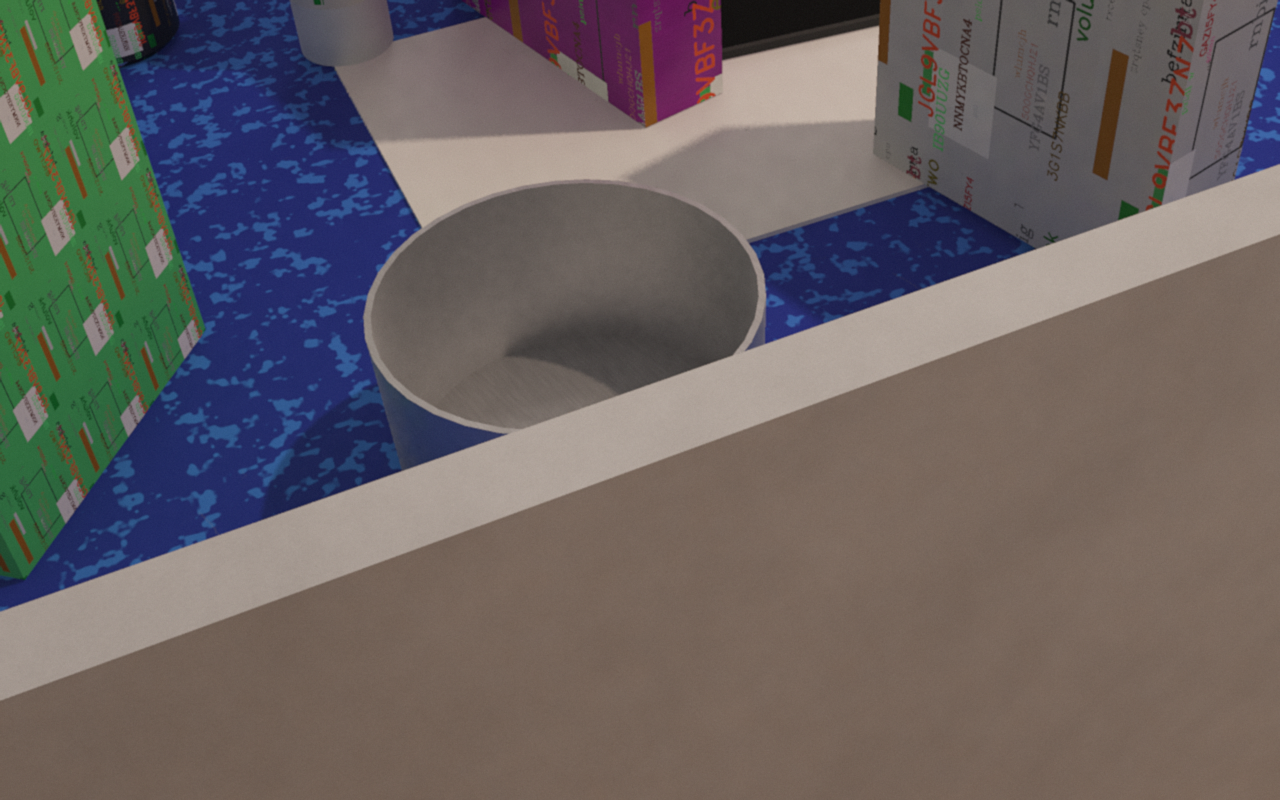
I need to know which is nearer the camera, the point at (1183,131) or the phone @ (789,22).
point at (1183,131)

Find the distance between the phone @ (789,22) and the point at (1183,131). Use cm. No need to be exact.
34

Distance of the point at (62,169) relative to the point at (509,126)? Use cm. No need to be exact.
31

Please tell me the depth of the point at (932,65) as seen from the camera. Use cm. No need to be exact.
80

please estimate depth for the point at (301,582)
Use cm. No need to be exact.
27

the depth at the point at (62,169)? Use cm. No need to be exact.
66

How far is the point at (950,61) from where the picture was taken? Use cm. No need to be exact.
79

